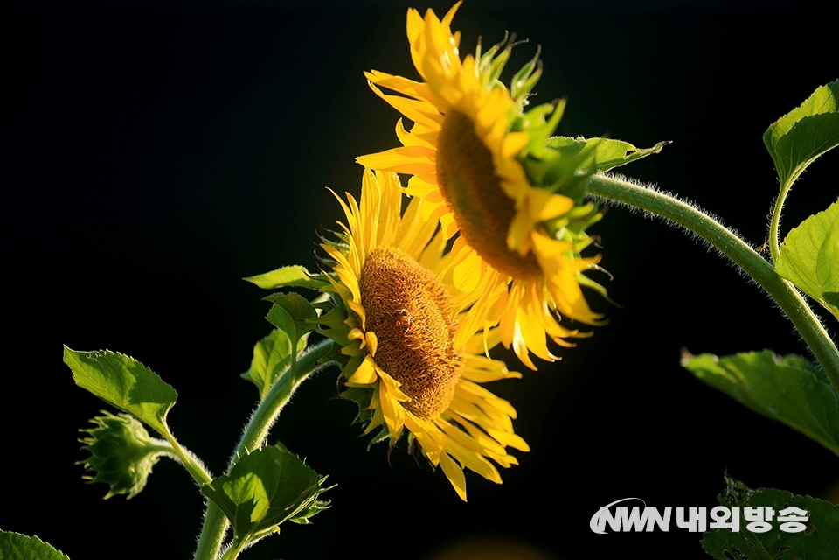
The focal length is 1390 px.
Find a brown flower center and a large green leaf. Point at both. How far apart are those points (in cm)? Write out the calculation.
Brown flower center: at (412, 328), depth ≈ 78.3 cm
Large green leaf: at (266, 492), depth ≈ 70.2 cm
Gap in the image plane ≈ 10.8 cm
Depth gap = 78.3 - 70.2 = 8.1 cm
Total distance = sqrt(gap in the image plane^2 + depth gap^2) = sqrt(10.8^2 + 8.1^2) = 13.5 cm
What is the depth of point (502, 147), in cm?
63.6
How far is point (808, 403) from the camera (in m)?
0.726
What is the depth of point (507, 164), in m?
0.634
